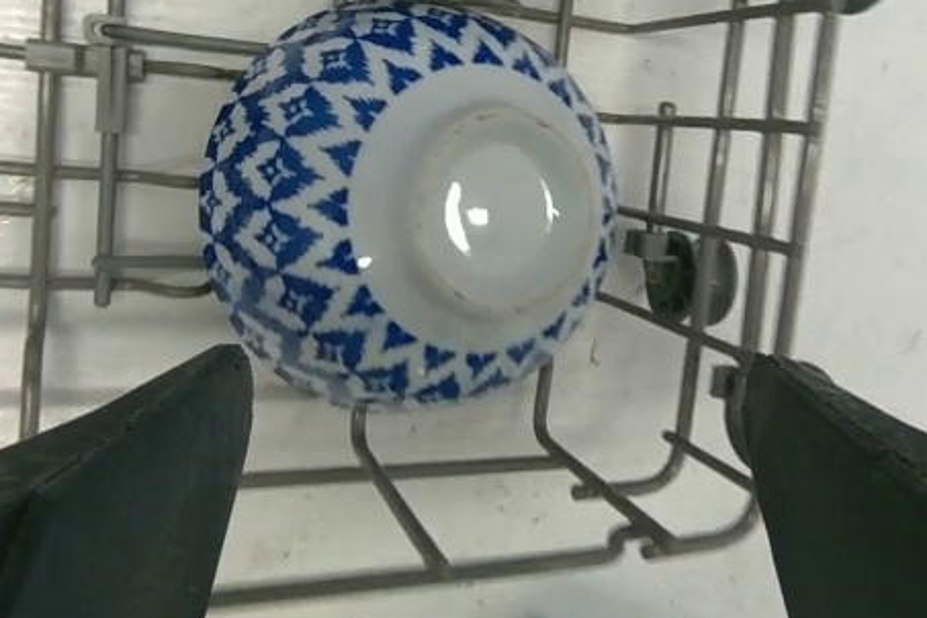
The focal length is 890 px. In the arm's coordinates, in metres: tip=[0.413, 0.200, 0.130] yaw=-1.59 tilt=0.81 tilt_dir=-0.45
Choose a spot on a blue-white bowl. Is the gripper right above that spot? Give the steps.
Blue-white bowl: at (408, 183)
Going straight down, the gripper lands at: (397, 298)
Offset right in the image ≈ 0.002 m
Offset up in the image ≈ 0.026 m
Image right, in the arm's axes = (cos(yaw), sin(yaw)) = (cos(-1.59), sin(-1.59)) = (-0.019, -1.000)
Image up, in the arm's axes = (-sin(yaw), cos(yaw)) = (1.000, -0.019)
Move = offset right × image right + offset up × image up = 0.002 × (-0.019, -1.000) + 0.026 × (1.000, -0.019) = (0.026, -0.002) m
New position = tip + move = (0.413, 0.200) + (0.026, -0.002) = (0.439, 0.198) m
Length of the move = √(0.026² + (-0.002)²) = 0.026 m
Lined up (within 0.02 m)? 0.026 ≥ 0.02, so no
